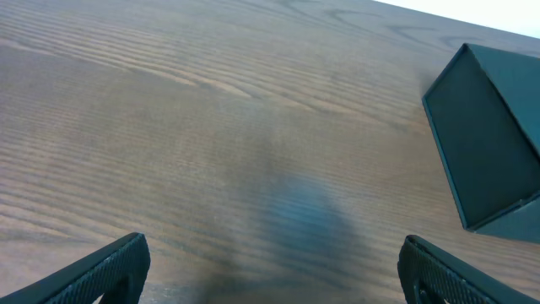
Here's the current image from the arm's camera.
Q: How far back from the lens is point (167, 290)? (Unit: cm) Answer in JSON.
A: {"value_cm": 18.2}
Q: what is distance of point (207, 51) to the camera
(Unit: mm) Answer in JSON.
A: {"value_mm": 346}
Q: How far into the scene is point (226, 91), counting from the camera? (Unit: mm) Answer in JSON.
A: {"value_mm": 306}
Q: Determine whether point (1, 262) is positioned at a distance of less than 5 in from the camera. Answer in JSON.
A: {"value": false}
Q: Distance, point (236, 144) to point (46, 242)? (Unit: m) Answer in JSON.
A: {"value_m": 0.160}
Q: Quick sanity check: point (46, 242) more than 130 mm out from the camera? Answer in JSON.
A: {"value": true}
